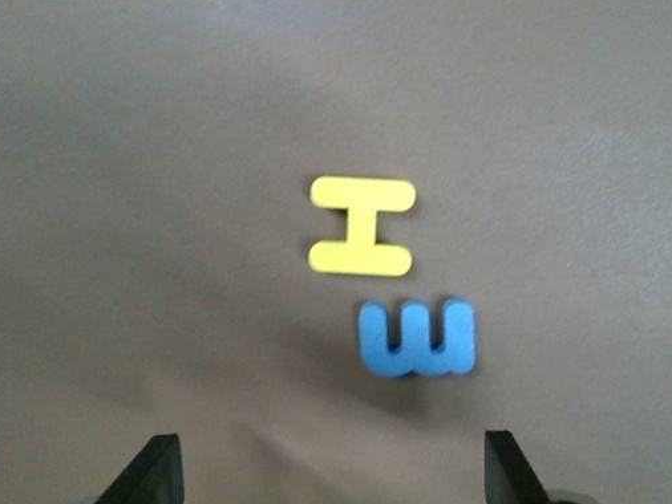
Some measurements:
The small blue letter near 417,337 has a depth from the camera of 16.6cm.
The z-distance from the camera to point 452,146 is 16.1cm.
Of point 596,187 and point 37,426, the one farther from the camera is point 37,426.
